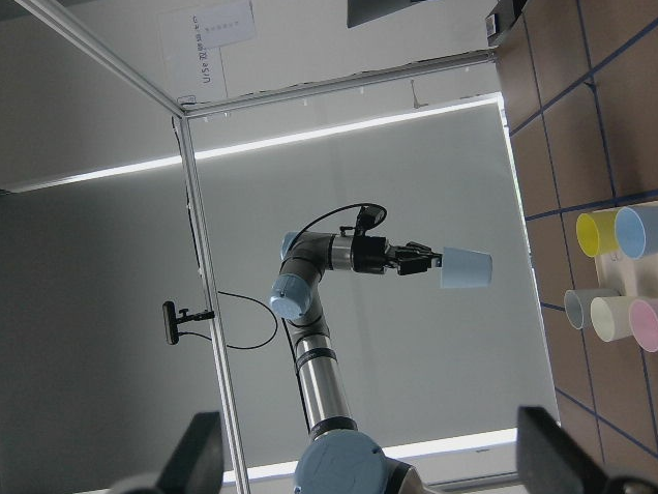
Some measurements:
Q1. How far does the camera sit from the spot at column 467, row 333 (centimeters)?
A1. ~246 centimetres

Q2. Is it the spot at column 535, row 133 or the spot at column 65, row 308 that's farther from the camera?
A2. The spot at column 65, row 308

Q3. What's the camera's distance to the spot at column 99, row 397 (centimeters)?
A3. ~261 centimetres

